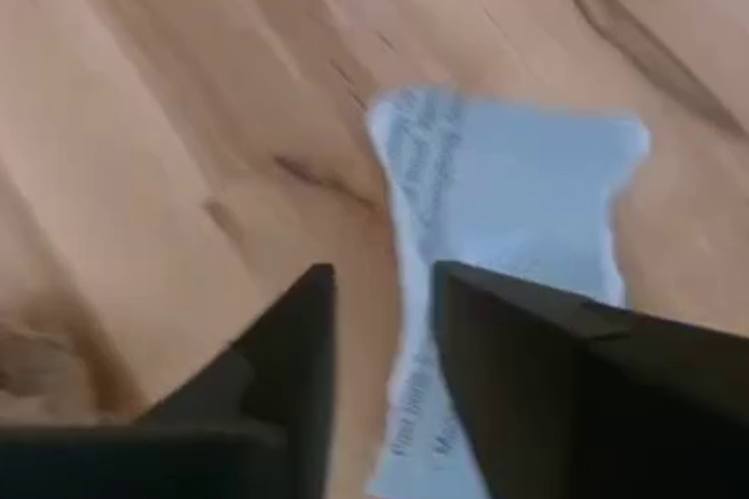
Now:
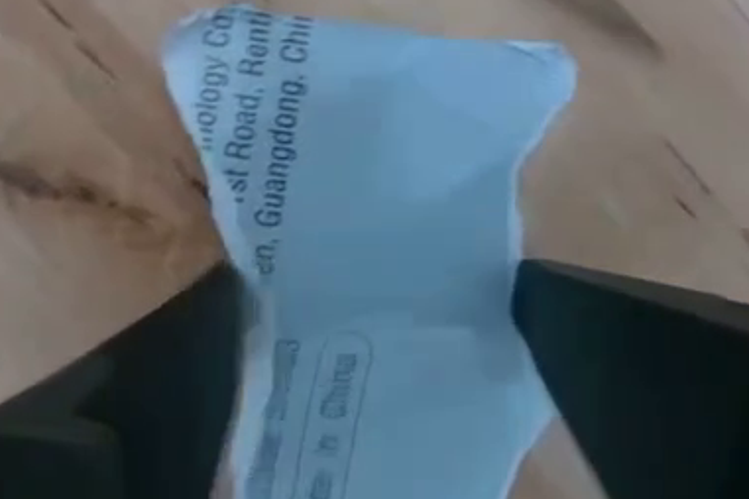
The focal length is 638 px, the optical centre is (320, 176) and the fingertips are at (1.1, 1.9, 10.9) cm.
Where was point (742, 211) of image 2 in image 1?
out of view
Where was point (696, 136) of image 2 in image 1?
out of view
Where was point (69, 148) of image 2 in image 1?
[333, 154]
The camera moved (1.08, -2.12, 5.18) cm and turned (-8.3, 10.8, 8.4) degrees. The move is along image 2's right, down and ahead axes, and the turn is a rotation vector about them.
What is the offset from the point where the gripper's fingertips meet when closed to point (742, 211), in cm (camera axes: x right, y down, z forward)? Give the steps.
Match in image 1: out of view, so can't triangulate
Estimated depth ≈ 10.3 cm
Right of the camera = (x - centre x) × depth / focal length = (742 - 320) × 10.3 / 638 = 6.8 cm
Down from the camera = (y - centre y) × depth / focal length = (211 - 176) × 10.3 / 638 = 0.6 cm
From the fingertips = (right, down, depth) - fingertips = (6.8, 0.6, 10.3) - (1.1, 1.9, 10.9) = (5.7, -1.3, -0.6) cm
Would closing now pinch that exact spot? no
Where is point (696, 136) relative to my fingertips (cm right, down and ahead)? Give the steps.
Match in image 1: out of view, so can't triangulate
Estimated depth ≈ 10.1 cm
Right of the camera = (x - centre x) × depth / focal length = (696 - 320) × 10.1 / 638 = 6.0 cm
Down from the camera = (y - centre y) × depth / focal length = (136 - 176) × 10.1 / 638 = -0.6 cm
From the fingertips = (right, down, depth) - fingertips = (6.0, -0.6, 10.1) - (1.1, 1.9, 10.9) = (4.9, -2.5, -0.8) cm
Would closing now pinch that exact spot? no
